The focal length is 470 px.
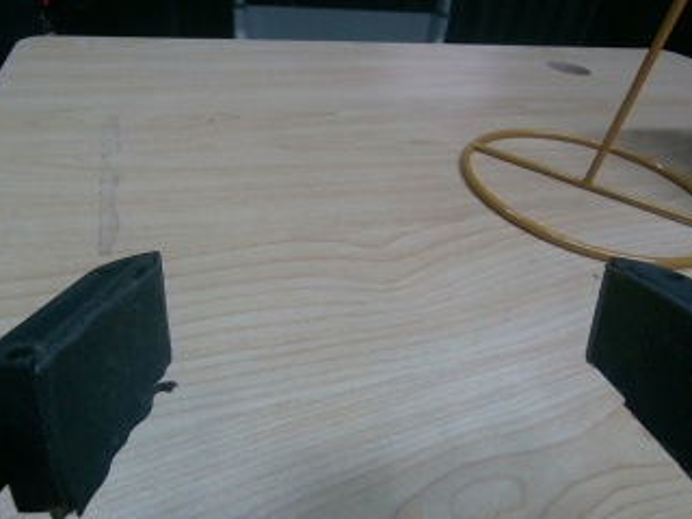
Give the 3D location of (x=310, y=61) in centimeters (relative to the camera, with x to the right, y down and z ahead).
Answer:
(-3.5, -19.1, 45.2)

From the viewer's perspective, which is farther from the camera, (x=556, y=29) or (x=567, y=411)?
(x=556, y=29)

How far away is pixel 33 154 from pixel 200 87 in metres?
0.14

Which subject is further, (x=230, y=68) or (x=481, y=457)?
(x=230, y=68)

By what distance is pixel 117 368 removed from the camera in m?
0.07

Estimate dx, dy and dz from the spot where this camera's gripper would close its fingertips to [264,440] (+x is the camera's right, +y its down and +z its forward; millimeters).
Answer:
(-32, 48, 30)

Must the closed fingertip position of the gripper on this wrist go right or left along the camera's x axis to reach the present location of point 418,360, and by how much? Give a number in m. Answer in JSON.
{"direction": "right", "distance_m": 0.020}

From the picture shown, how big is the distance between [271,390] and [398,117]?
262mm

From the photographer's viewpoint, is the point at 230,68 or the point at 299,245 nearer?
the point at 299,245

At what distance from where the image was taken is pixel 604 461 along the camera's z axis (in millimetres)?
151

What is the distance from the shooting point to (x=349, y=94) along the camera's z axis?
1.285 ft

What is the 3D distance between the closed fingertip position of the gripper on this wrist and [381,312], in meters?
0.08

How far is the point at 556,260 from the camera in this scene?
0.773ft

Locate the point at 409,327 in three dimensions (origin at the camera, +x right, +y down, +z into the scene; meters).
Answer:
(0.025, 0.027, 0.188)

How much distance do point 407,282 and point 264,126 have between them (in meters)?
0.17

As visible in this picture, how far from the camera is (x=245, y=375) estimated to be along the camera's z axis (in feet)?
0.53

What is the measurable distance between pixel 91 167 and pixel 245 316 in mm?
145

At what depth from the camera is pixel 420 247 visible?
0.23 metres

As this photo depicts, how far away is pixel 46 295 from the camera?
18.0 centimetres

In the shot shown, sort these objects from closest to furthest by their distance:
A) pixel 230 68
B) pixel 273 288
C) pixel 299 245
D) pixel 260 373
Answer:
pixel 260 373
pixel 273 288
pixel 299 245
pixel 230 68

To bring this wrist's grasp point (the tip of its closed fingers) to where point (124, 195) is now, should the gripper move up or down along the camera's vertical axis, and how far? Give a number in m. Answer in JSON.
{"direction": "up", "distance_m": 0.040}

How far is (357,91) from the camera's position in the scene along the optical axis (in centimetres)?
39.7

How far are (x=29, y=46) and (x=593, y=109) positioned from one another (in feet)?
1.66

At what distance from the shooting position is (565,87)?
1.561 ft

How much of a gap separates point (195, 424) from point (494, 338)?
0.382 feet

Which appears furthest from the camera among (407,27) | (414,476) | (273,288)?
(407,27)

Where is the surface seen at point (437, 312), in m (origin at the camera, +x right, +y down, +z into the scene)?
(0.038, 0.022, 0.197)
